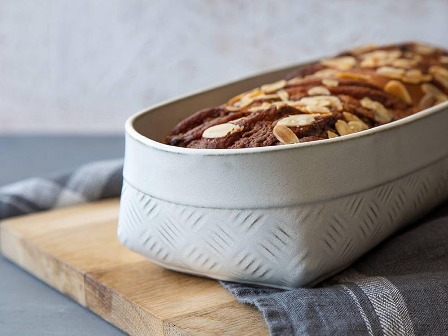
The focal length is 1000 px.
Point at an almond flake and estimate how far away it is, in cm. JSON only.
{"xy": [298, 120], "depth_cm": 46.0}
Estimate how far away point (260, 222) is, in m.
0.423
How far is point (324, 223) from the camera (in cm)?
43.0
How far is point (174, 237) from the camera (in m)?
0.444
